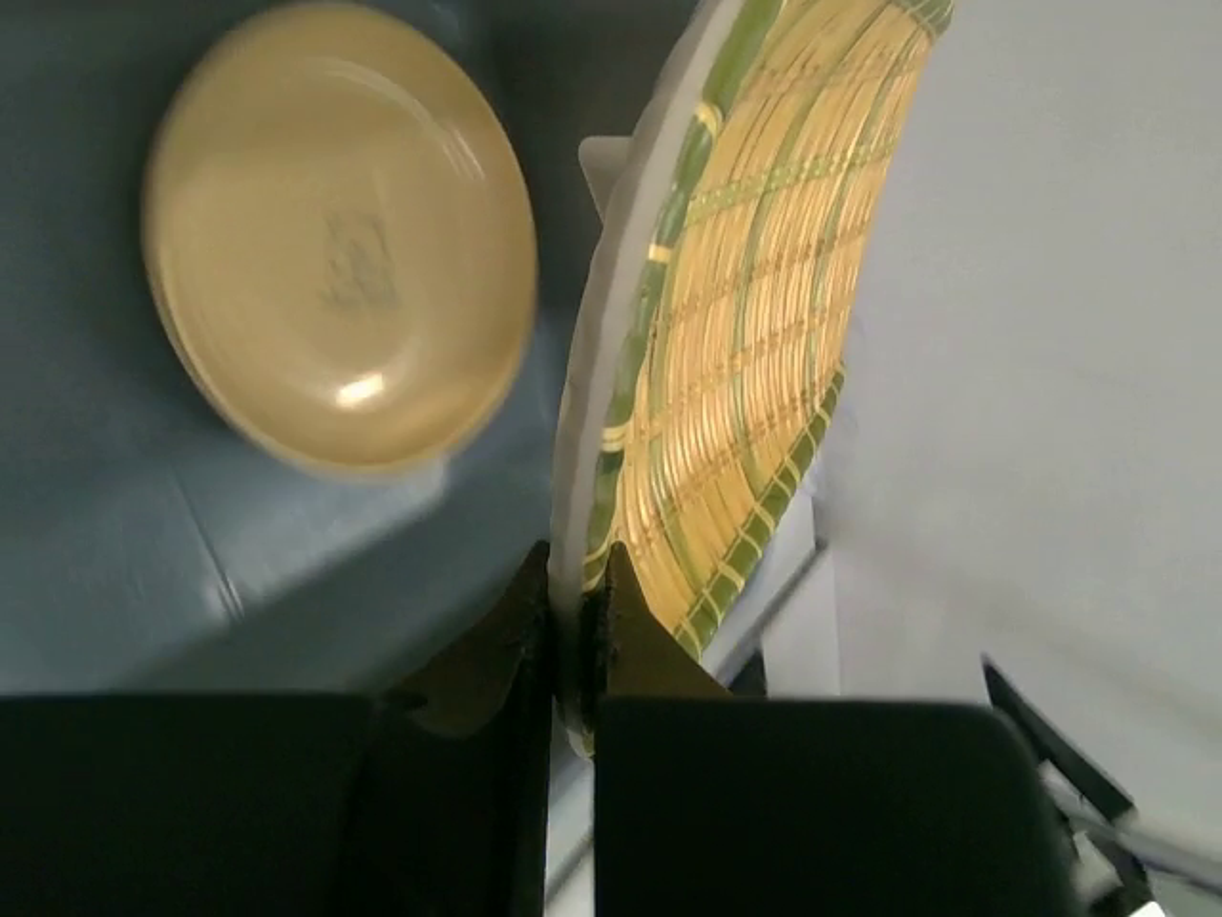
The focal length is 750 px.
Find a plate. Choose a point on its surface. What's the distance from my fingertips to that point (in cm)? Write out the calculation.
Where the fingertips would meet: at (580, 549), depth ≈ 14.9 cm
Plate: at (340, 228), depth ≈ 33.3 cm
Ahead = object depth − fingertip depth = 33.3 − 14.9 = 18.4 cm
Right of the fingertips ≈ -11.4 cm
Down from the fingertips ≈ -12.2 cm
Distance = √(ahead² + right² + down²) = √(18.4² + (-11.4)² + (-12.2)²) = 24.8 cm
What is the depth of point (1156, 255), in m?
0.582
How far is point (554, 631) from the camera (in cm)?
9.6
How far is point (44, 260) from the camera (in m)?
0.271
